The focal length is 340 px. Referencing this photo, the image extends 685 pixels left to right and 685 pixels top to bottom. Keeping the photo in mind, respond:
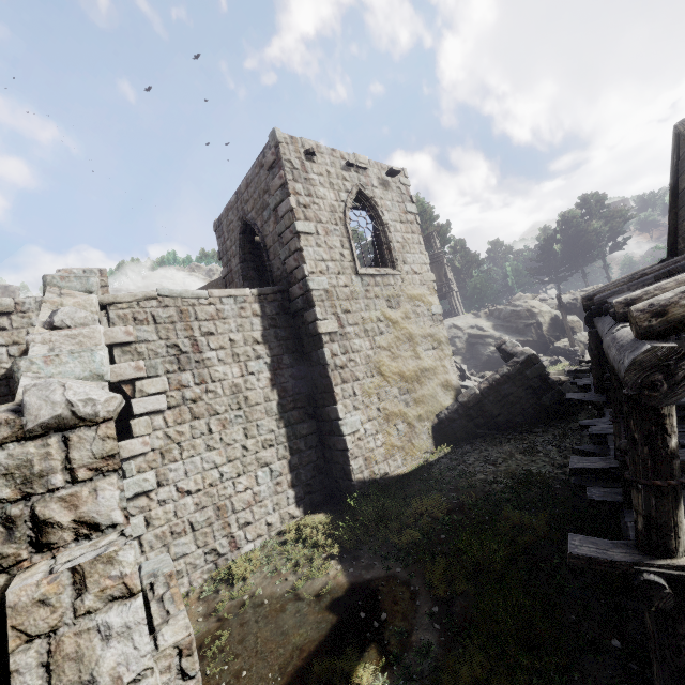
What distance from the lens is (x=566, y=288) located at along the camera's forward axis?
69.4 metres

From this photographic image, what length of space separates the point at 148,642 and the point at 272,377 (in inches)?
296

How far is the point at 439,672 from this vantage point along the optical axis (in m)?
4.82

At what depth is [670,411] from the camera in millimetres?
3619

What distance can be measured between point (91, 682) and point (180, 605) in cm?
99

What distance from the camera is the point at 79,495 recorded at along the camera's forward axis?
9.90 feet

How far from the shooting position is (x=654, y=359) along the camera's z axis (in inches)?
132

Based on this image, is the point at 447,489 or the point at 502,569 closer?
the point at 502,569

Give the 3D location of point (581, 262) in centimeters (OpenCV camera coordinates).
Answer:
(2951, -984, 4225)

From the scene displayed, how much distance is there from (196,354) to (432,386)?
7.86m

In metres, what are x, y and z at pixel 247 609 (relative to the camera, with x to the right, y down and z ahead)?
(-1.88, 5.30, 6.80)

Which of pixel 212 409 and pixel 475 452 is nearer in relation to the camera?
pixel 212 409

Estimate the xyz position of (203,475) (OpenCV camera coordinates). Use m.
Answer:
(-3.36, 3.23, 8.31)

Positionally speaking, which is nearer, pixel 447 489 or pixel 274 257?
pixel 447 489

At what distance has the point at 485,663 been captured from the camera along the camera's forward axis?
15.5ft

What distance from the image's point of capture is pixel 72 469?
3023 millimetres

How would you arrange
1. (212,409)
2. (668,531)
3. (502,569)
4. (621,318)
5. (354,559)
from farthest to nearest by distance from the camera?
(212,409) > (354,559) > (502,569) > (621,318) > (668,531)

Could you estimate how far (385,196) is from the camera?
507 inches

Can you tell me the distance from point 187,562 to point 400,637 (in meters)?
4.99

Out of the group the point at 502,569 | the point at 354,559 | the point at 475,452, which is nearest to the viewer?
the point at 502,569

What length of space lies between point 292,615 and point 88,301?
699 centimetres

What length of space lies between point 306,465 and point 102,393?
7.55 metres

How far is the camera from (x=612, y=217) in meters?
42.3
